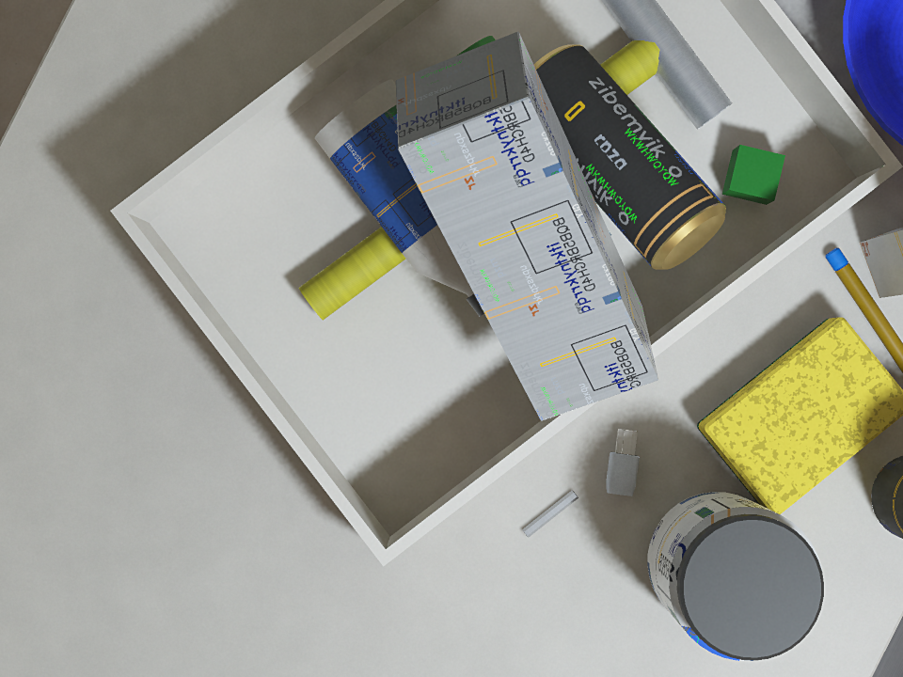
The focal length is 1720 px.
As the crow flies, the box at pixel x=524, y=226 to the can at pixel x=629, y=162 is 9 centimeters.
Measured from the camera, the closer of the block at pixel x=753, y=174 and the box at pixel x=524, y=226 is the box.
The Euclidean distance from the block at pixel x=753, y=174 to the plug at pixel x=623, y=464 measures 19 centimeters.
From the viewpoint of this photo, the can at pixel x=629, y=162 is 95 centimeters away.
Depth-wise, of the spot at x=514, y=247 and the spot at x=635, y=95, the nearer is the spot at x=514, y=247.
